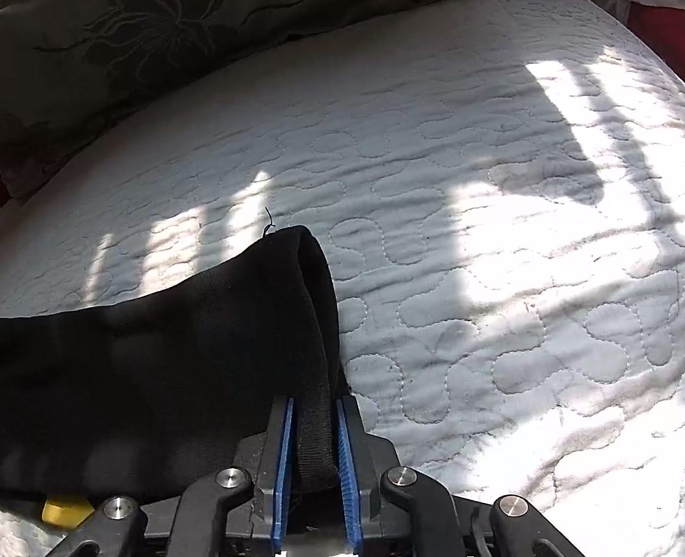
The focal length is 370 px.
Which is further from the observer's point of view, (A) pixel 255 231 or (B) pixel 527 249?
(A) pixel 255 231

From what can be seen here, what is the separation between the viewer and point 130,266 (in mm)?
199

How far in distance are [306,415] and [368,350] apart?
0.037m

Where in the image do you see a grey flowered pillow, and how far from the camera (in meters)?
(182,17), 0.247 meters

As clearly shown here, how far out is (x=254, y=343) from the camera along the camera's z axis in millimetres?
138

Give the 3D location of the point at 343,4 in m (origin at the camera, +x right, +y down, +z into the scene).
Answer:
(0.007, -0.249, 0.267)

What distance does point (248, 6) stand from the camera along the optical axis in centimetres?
25.5

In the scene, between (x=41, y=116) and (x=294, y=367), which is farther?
(x=41, y=116)

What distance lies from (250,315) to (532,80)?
20.5 cm

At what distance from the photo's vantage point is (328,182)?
18.3 centimetres

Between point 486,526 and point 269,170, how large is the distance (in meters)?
0.193

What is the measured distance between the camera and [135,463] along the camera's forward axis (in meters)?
0.135

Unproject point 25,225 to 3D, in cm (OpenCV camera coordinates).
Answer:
(-37.3, -7.4, 31.6)

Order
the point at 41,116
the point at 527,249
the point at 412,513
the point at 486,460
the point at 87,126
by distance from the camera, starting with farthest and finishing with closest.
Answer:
the point at 87,126, the point at 41,116, the point at 527,249, the point at 486,460, the point at 412,513

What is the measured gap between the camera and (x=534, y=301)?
0.420ft

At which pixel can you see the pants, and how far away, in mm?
(122, 366), 159 mm

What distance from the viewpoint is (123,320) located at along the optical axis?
166 millimetres

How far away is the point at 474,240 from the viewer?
0.146 metres

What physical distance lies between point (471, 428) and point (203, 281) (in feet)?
0.416
